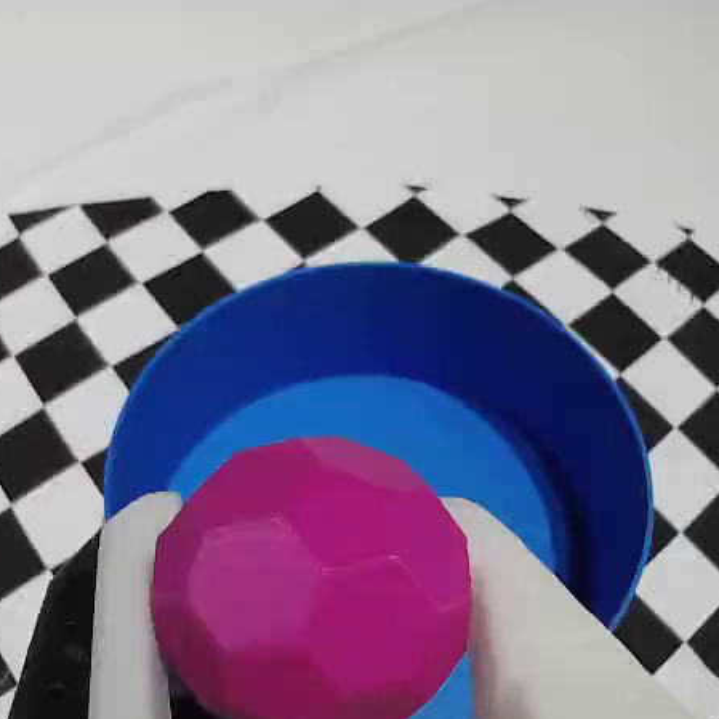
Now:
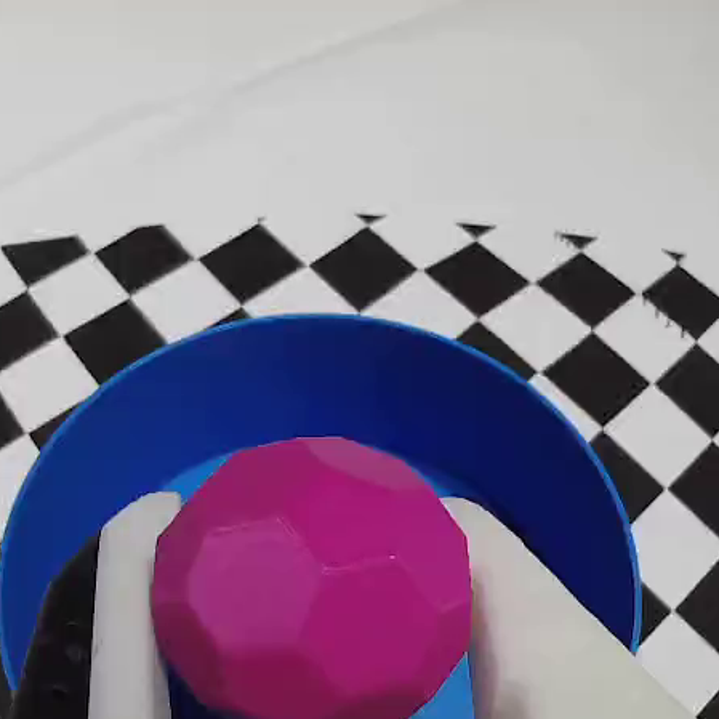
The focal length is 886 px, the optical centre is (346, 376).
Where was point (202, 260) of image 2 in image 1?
[268, 221]
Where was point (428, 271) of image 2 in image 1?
[468, 236]
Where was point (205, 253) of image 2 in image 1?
[270, 215]
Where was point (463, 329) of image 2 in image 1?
[499, 286]
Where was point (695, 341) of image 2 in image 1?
[702, 305]
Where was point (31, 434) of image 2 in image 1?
[114, 367]
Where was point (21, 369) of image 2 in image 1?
[103, 311]
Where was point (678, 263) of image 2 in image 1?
[689, 237]
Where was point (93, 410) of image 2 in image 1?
[188, 334]
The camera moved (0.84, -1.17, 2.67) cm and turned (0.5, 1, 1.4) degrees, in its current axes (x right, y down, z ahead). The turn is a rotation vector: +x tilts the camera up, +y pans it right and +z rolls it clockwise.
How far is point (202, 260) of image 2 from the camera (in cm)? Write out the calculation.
Same point in image 1: (268, 221)
Lens distortion: small
Without the rotation = (268, 221) rotated by (-0.5, -1, -1.4) degrees = (249, 231)
Shift in x = 249 - 202 = 47 px
Pixels from centre = 249 - 346 = -97 px
Depth = (focal length * move right - pixels from centre * move ahead) / shift = (886 * 0.84 - (-97) * 2.67) / 47 = (744.24 - (-258.99)) / 47 = 1003.23 / 47 = 21.3 cm
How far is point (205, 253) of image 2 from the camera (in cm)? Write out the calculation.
Same point in image 1: (270, 215)
Lens distortion: small
Without the rotation = (270, 215) rotated by (-0.5, -1, -1.4) degrees = (251, 225)
Shift in x = 251 - 205 = 46 px
Pixels from centre = 251 - 346 = -95 px
Depth = (focal length * move right - pixels from centre * move ahead) / shift = (886 * 0.84 - (-95) * 2.67) / 46 = (744.24 - (-253.65)) / 46 = 997.89 / 46 = 21.7 cm
